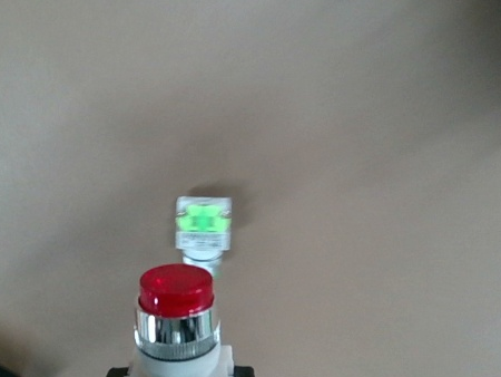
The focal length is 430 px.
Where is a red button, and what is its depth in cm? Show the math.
Pixel: (176, 290)
Edge pixels: (140, 291), (212, 291)
Apparent size = 212 - 140 = 72 px
Physical size ≈ 2.2 cm
Depth = focal length * physical size / apparent size = 430 * 2.2 / 72 = 13.1 cm
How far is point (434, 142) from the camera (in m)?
0.32
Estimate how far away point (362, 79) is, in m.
0.30
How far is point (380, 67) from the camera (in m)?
0.29
